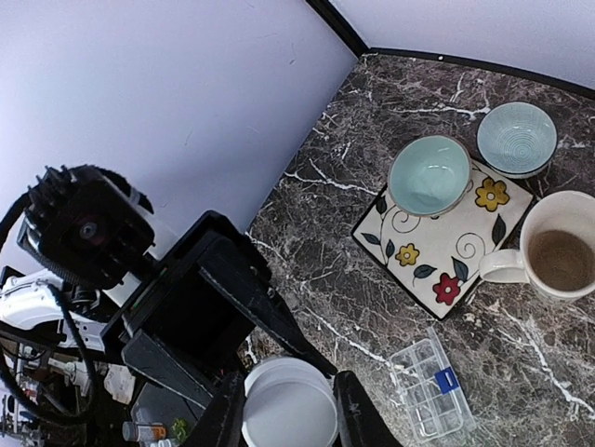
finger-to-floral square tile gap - 37cm
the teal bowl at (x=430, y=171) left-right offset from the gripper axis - right: 20cm
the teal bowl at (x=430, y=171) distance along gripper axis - 34cm
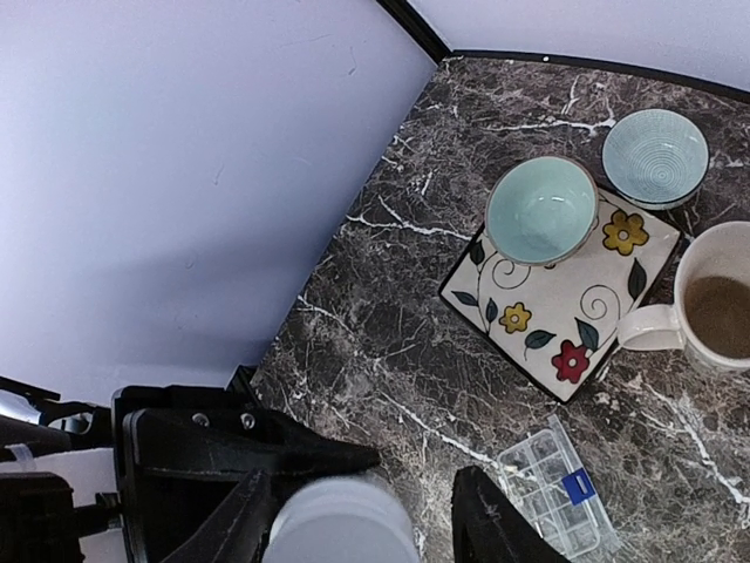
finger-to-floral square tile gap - 34cm
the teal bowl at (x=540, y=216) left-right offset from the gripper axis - right: 18cm
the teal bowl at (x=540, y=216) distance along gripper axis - 32cm
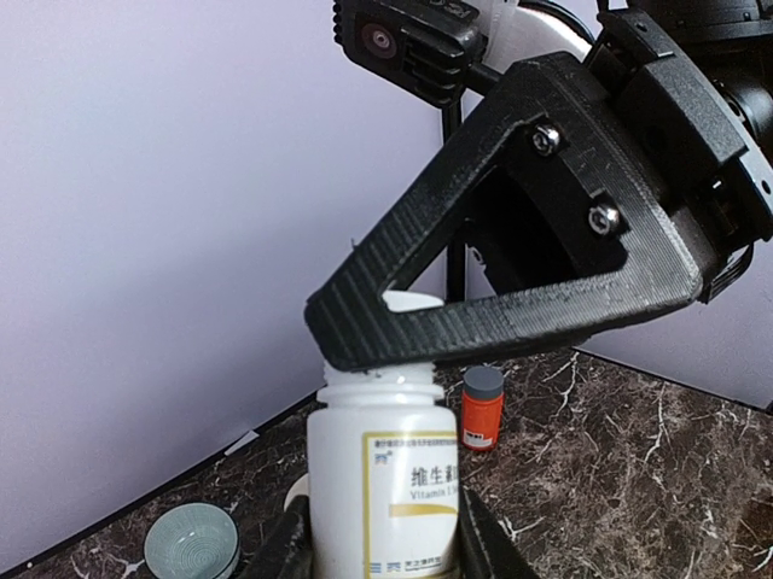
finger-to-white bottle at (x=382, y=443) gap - 3cm
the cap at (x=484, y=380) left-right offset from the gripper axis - right: 13cm
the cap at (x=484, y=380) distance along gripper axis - 34cm
